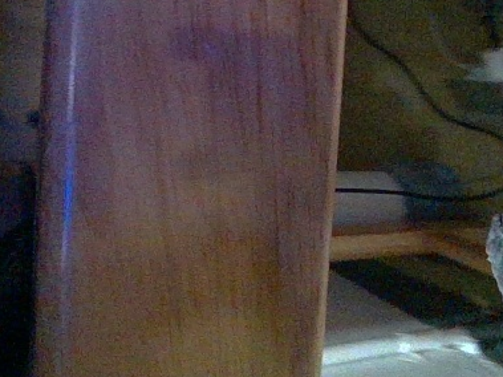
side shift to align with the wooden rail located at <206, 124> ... left: 1.2cm
